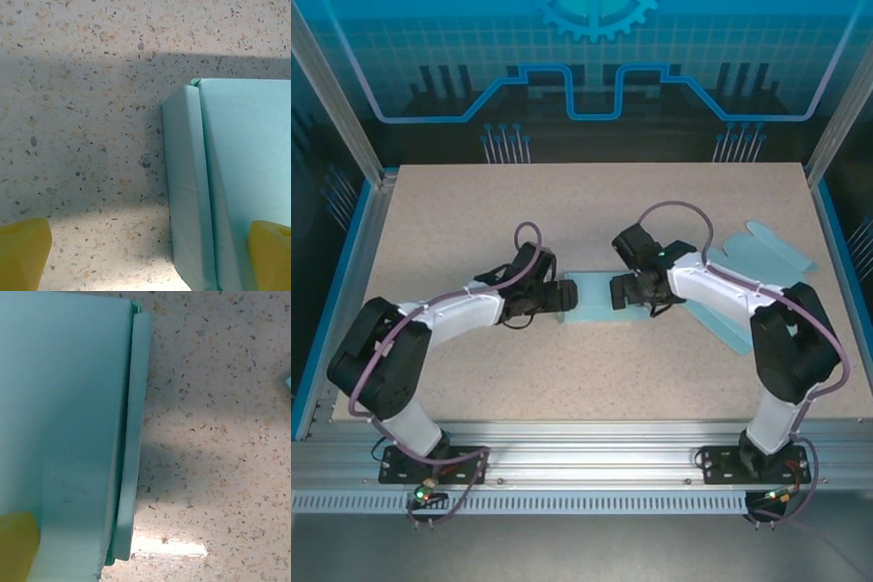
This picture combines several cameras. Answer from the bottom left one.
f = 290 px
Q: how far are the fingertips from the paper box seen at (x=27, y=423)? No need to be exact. 62 mm from the fingertips.
